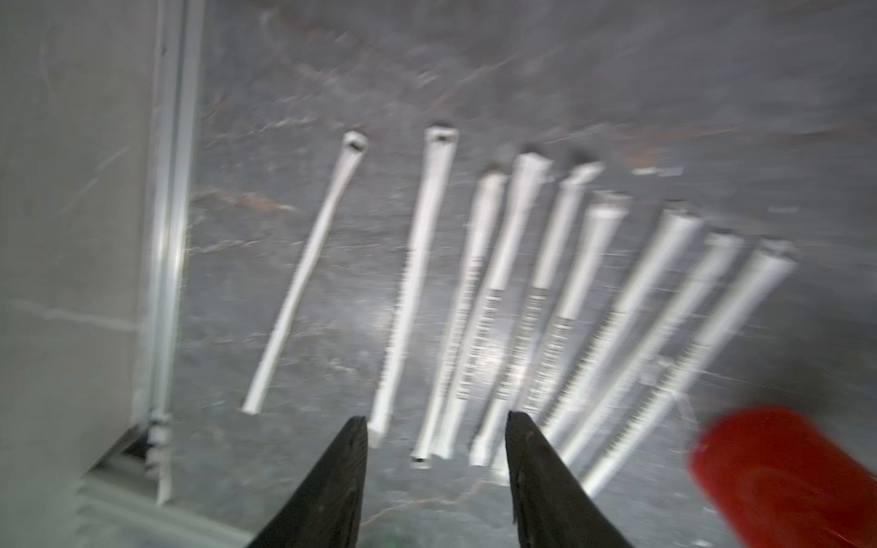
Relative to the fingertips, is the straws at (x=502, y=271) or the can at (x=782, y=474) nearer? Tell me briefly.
The straws — that one's closer.
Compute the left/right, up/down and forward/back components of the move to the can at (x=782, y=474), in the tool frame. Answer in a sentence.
Go 216 mm to the right, 110 mm down and 53 mm forward.
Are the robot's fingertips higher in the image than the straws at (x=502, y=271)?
No.
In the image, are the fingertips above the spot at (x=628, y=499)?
Yes.
